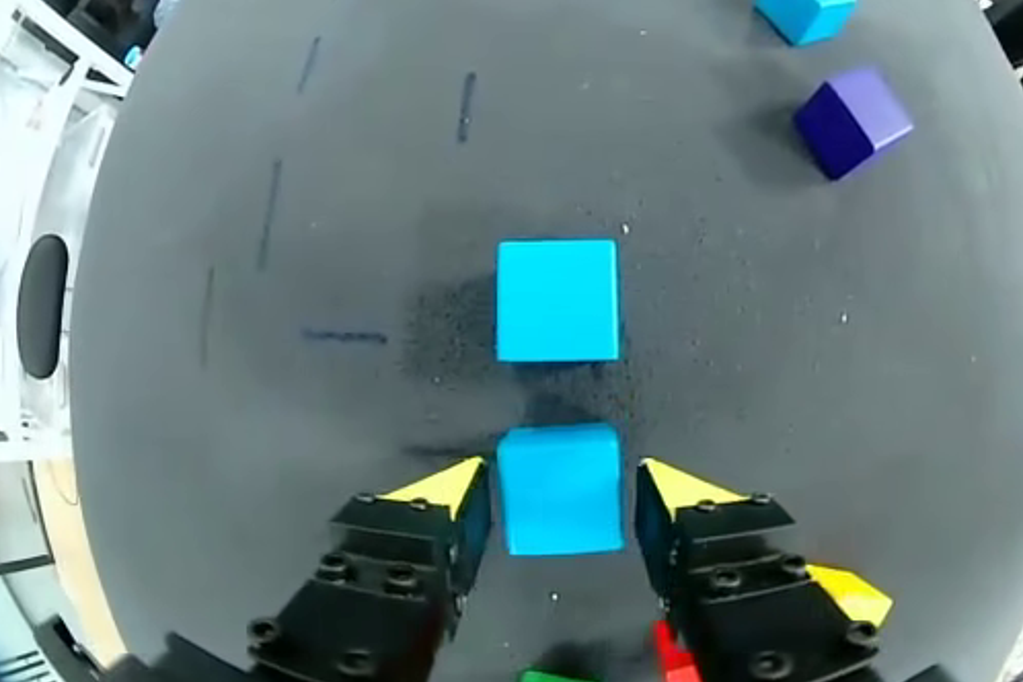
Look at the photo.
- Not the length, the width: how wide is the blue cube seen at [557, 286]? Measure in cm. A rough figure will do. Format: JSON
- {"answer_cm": 3}
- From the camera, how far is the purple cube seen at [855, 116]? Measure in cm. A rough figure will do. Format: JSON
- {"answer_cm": 11}
